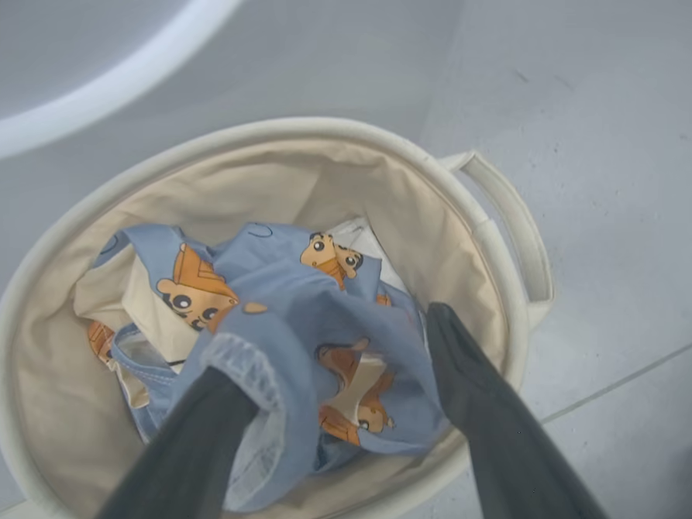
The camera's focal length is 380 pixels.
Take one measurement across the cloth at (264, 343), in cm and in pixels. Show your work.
Real span ≈ 21.8 cm
Edge pixels: (124, 392), (406, 294)
Span in the image = √((406 − 124)² + (392 − 294)²) = 299 px
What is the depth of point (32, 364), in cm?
23.2
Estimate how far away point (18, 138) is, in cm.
21.9
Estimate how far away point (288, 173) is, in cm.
29.1
